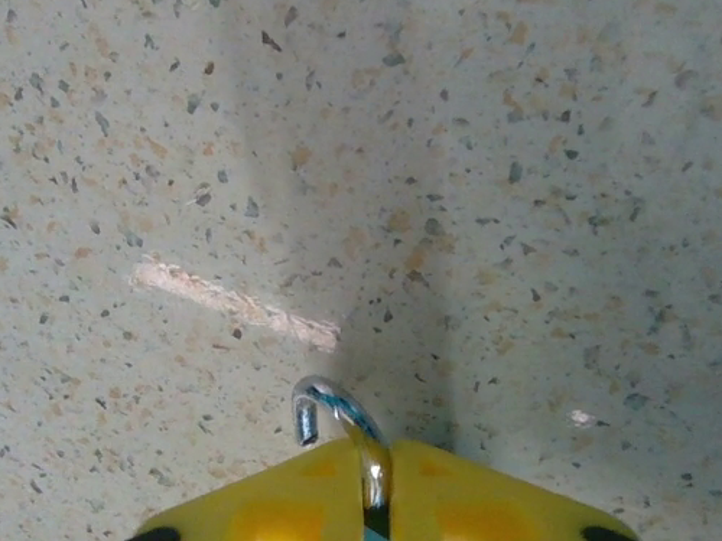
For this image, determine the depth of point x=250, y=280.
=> Somewhere near 10.8 cm.
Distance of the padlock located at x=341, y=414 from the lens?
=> Close to 10.1 cm.
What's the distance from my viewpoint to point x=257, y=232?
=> That's 10.4 cm.
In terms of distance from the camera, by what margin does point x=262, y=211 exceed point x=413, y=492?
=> The gap is 3.0 cm.
